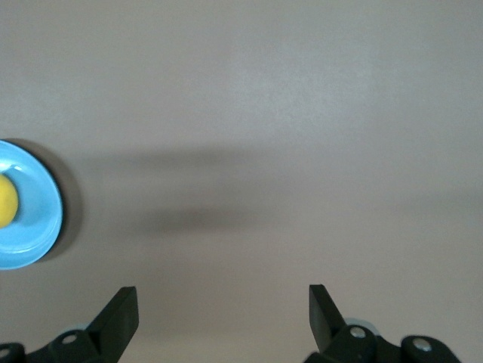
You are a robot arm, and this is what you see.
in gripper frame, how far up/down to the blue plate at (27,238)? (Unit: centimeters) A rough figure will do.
6cm down
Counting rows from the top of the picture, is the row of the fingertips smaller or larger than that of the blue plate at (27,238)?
Larger
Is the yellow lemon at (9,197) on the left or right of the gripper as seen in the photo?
Left
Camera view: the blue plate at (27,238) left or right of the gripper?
Left
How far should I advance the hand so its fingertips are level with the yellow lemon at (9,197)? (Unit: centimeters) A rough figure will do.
26cm
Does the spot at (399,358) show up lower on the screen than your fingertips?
Yes
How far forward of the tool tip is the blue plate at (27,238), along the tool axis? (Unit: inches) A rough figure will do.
11in
